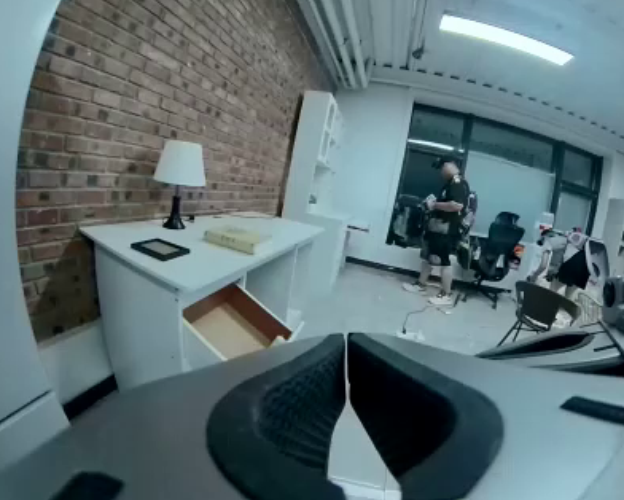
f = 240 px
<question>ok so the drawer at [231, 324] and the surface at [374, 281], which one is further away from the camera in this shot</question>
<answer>the surface at [374, 281]</answer>
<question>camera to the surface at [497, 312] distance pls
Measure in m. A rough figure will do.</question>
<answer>2.3 m</answer>
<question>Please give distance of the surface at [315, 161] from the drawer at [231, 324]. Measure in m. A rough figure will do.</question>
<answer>1.7 m</answer>
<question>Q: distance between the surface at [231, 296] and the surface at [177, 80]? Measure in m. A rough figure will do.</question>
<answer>1.0 m</answer>
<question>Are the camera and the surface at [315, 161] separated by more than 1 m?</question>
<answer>yes</answer>
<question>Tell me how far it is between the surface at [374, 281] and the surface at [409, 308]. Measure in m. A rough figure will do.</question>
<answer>0.7 m</answer>
